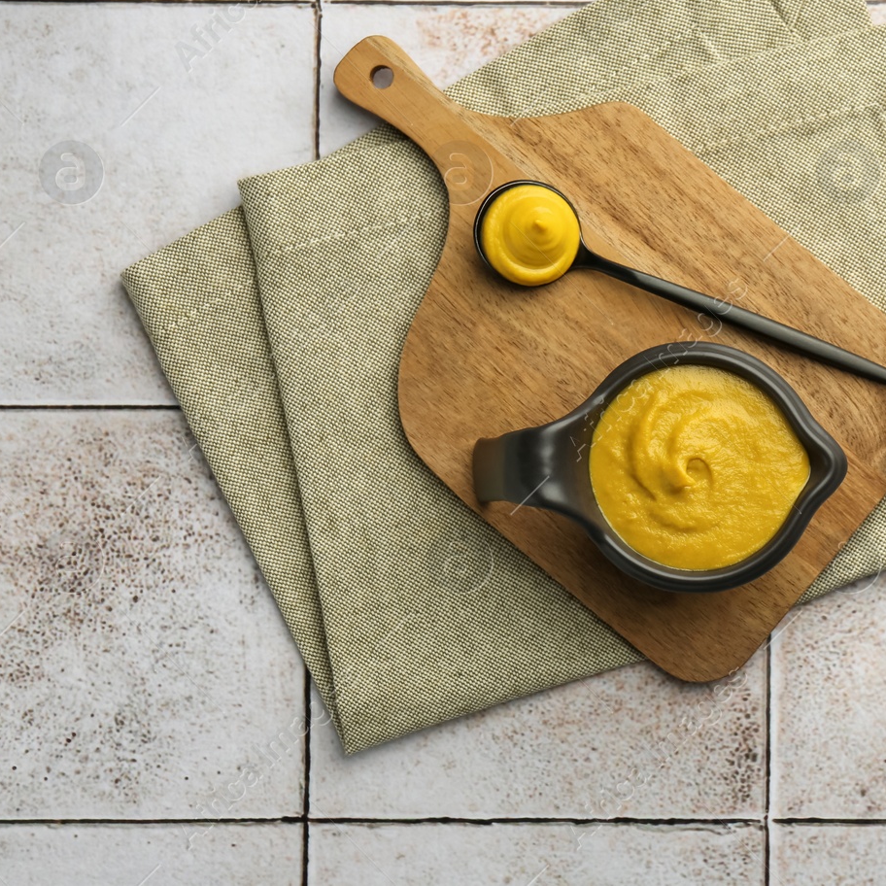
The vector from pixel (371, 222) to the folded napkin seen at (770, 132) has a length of 136 millimeters.
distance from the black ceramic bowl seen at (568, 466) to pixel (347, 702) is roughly 124 millimeters
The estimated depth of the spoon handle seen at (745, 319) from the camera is 497 millimeters.
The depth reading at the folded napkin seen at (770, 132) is 514 millimeters.
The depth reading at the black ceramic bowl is 456 millimeters.
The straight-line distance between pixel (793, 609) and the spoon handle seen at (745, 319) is 102 millimeters.
